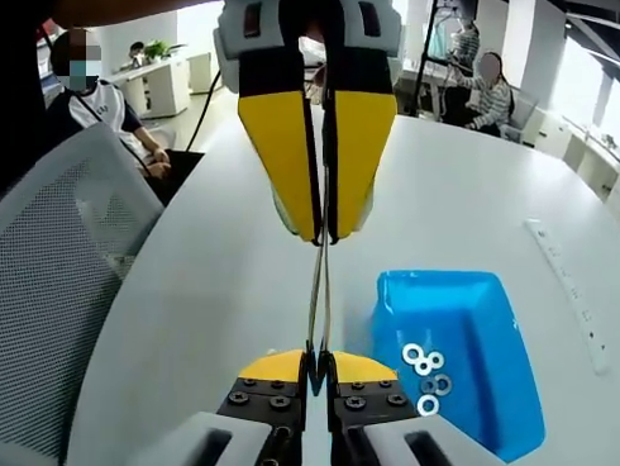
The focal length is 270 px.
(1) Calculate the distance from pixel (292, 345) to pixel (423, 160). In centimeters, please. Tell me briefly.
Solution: Pixel (423, 160) lies at a distance from pixel (292, 345) of about 42.5 cm.
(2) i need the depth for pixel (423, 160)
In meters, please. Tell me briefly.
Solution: In this image, the depth of pixel (423, 160) is roughly 0.475 m.
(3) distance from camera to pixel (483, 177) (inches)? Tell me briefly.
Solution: Looking through the camera, pixel (483, 177) is about 17.8 in away.
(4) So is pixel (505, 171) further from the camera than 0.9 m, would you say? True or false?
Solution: false
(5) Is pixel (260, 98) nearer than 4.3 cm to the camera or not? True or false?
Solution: false
